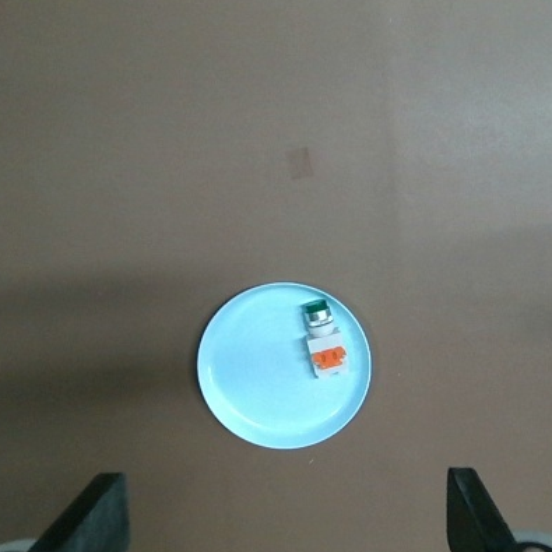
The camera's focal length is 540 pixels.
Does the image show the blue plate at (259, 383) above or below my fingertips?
above
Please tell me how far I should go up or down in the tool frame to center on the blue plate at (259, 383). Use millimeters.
91 mm down
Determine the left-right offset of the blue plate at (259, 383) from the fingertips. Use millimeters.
62 mm to the left
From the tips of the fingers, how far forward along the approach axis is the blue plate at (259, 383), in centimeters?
42 cm
